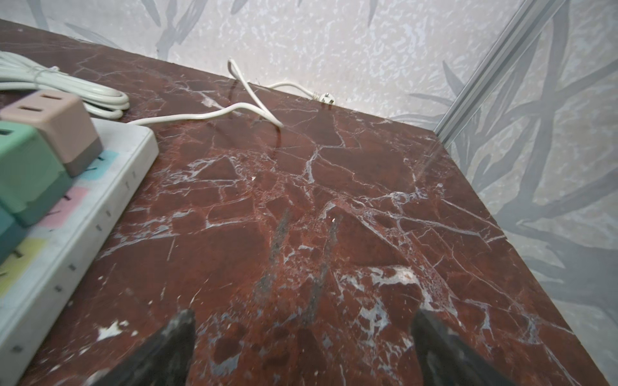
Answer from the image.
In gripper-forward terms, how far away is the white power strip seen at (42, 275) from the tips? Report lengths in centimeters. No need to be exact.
3 cm
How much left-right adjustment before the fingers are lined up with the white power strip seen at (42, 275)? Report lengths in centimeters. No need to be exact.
left by 15 cm
